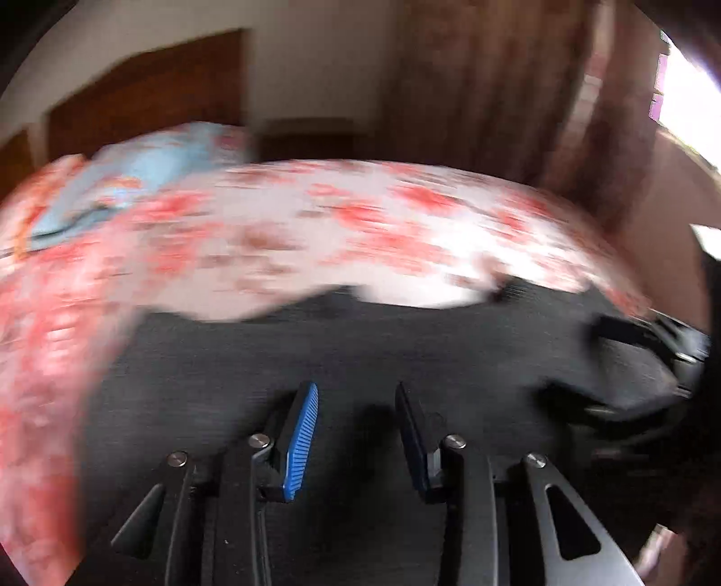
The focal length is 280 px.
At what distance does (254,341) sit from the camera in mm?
133

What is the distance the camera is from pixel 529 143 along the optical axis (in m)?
0.432

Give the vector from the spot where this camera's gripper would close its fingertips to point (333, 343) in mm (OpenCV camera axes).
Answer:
(-11, -20, 10)

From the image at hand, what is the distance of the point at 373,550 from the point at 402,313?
0.130 meters

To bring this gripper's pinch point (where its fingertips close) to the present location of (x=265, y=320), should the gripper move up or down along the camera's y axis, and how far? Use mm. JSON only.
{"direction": "up", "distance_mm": 31}

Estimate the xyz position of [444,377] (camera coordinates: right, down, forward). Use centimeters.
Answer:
(4.6, 3.3, 13.4)

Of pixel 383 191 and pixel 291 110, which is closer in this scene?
pixel 383 191

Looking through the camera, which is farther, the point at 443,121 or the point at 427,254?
the point at 443,121

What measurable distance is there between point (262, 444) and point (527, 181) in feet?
2.209

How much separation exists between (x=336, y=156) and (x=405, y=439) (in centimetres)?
142.8

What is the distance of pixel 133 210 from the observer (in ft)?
0.778

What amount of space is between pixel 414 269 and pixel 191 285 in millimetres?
173

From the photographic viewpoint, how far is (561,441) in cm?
10.9

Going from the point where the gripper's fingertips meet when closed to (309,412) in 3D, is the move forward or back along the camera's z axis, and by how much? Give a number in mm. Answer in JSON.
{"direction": "back", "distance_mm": 32}

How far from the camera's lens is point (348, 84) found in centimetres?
117.0

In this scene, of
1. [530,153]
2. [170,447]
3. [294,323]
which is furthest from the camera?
[530,153]

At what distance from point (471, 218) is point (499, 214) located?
58mm

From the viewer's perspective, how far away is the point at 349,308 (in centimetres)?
16.6

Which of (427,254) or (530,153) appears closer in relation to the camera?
(427,254)

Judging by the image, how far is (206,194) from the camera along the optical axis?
26.3 centimetres

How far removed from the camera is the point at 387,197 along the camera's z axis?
0.284 meters

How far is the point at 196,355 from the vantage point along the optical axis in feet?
0.389

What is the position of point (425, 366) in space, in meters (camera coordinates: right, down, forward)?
(0.036, 0.027, 0.137)

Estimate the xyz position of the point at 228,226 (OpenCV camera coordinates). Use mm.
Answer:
(-116, -80, 227)

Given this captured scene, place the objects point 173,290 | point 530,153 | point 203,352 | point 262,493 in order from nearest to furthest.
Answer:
1. point 262,493
2. point 203,352
3. point 173,290
4. point 530,153

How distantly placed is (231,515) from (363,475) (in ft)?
0.215

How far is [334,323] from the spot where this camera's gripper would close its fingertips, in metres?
0.039
